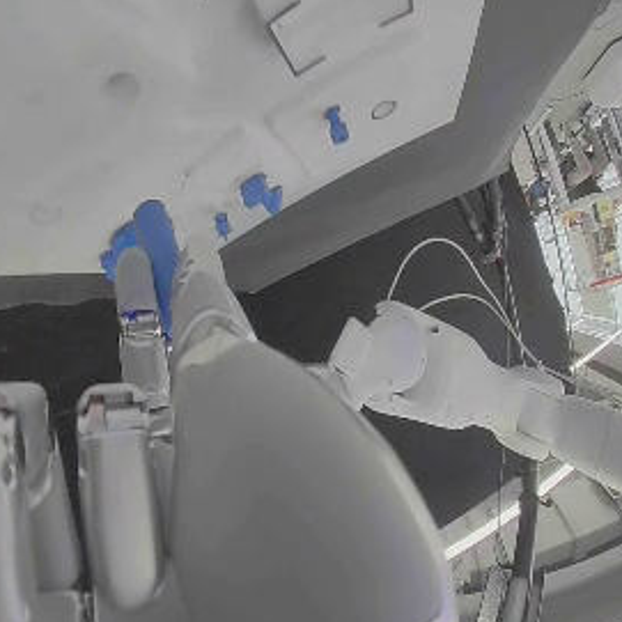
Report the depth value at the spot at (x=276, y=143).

22.7 centimeters or so.

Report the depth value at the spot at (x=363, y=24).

13.3 centimeters or so.

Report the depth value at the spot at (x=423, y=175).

45.4 centimeters or so.

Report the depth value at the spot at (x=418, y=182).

48.2 centimeters or so.

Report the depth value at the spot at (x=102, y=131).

13.0 centimeters or so.

